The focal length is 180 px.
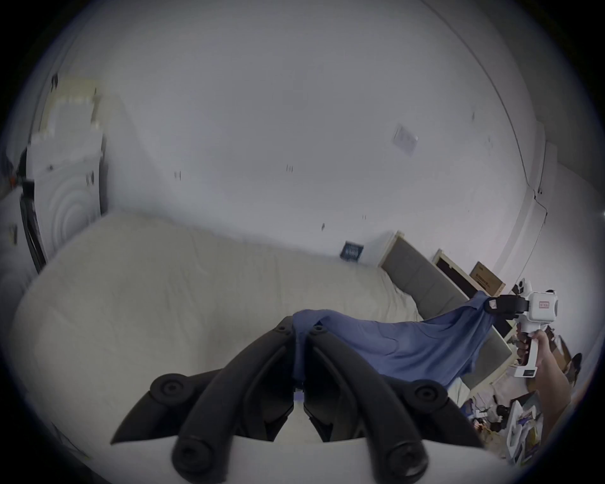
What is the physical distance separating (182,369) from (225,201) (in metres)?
0.89

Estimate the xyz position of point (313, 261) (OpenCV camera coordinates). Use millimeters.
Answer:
(66, 118, 1092)

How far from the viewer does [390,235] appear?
1355mm

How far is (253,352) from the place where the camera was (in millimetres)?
70

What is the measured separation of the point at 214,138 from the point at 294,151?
0.46m

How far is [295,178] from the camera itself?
1007 mm

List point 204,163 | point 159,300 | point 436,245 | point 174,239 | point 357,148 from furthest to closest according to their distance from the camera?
point 436,245 → point 357,148 → point 204,163 → point 174,239 → point 159,300

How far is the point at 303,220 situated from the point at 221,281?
2.147 feet

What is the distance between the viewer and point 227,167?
898 mm

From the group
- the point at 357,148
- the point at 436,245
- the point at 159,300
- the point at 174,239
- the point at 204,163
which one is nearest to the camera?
the point at 159,300

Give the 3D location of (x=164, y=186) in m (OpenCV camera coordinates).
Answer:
(-0.835, -0.334, 0.844)

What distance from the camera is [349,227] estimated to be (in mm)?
1242

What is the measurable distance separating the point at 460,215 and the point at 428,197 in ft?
2.29

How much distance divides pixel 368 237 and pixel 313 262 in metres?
0.52

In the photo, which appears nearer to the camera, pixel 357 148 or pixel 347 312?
pixel 347 312

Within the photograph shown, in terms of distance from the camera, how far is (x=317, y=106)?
82.2 cm

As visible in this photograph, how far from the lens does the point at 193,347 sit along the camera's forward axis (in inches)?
15.53

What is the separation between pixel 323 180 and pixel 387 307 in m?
0.83

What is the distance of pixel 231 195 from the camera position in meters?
0.98

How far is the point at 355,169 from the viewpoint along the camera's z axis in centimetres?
104.6

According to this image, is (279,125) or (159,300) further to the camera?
(279,125)

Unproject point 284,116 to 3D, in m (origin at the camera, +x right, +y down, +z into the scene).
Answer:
(-0.097, -0.684, 0.822)

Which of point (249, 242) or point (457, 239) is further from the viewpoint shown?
point (457, 239)
